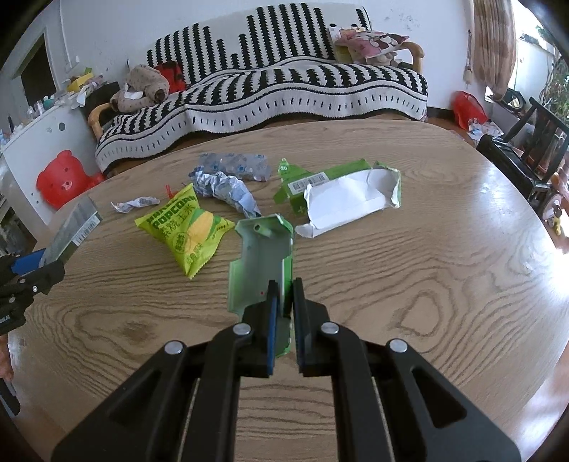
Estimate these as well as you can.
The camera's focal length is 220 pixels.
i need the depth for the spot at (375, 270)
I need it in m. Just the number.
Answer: 0.182
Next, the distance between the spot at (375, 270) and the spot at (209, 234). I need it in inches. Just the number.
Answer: 6.4
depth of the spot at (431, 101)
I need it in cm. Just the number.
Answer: 133.5
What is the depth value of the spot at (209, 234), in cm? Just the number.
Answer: 21.1
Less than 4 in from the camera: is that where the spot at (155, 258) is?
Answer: nope
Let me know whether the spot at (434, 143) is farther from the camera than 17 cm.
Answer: yep
